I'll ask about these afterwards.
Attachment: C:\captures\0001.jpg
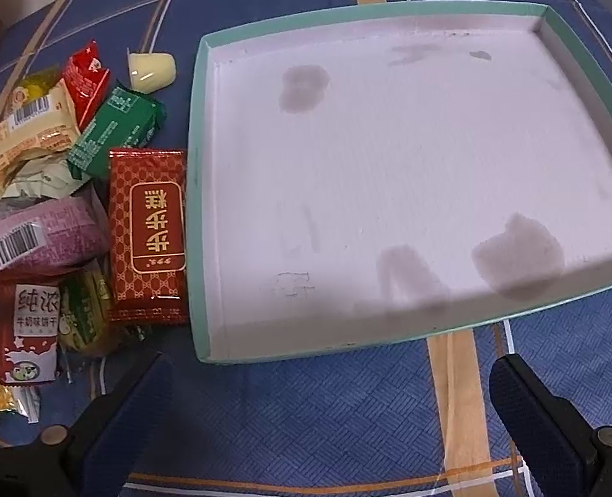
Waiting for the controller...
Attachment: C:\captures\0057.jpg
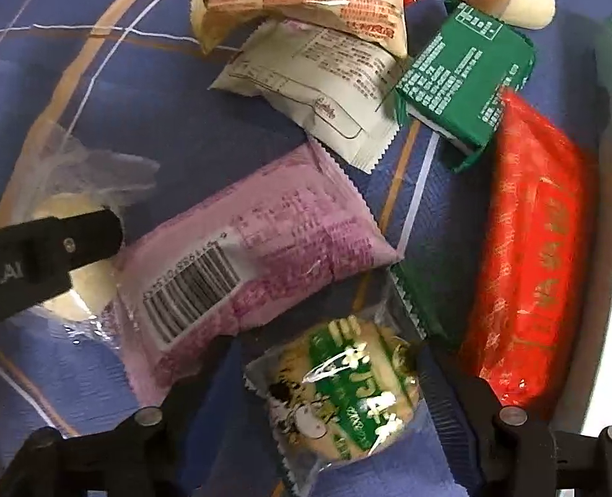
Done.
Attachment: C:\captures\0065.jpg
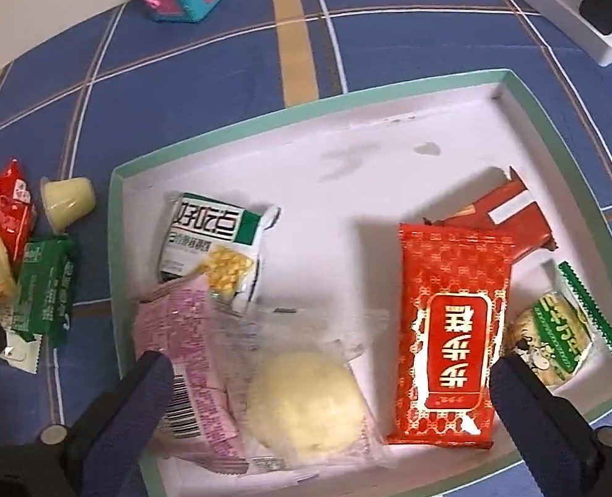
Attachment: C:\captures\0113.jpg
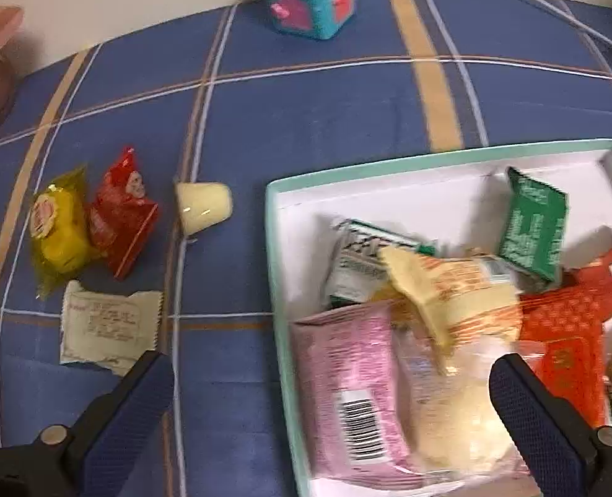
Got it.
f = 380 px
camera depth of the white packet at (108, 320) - 24.1 cm
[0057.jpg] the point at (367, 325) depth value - 11.3 cm
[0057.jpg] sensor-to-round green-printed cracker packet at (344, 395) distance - 10.2 cm
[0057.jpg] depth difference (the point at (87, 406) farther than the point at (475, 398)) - 7.1 cm
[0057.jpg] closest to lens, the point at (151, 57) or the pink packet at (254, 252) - the pink packet at (254, 252)
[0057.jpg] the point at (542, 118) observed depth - 12.3 cm
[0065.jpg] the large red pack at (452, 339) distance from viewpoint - 17.2 cm
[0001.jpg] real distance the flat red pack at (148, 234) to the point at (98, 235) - 4.4 cm
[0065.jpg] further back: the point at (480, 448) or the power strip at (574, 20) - the power strip at (574, 20)
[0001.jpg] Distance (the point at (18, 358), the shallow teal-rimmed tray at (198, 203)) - 14.5 cm
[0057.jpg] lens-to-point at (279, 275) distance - 12.0 cm
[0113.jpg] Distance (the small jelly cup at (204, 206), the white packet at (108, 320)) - 10.8 cm
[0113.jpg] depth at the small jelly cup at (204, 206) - 25.6 cm
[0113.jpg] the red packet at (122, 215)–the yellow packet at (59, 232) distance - 6.2 cm
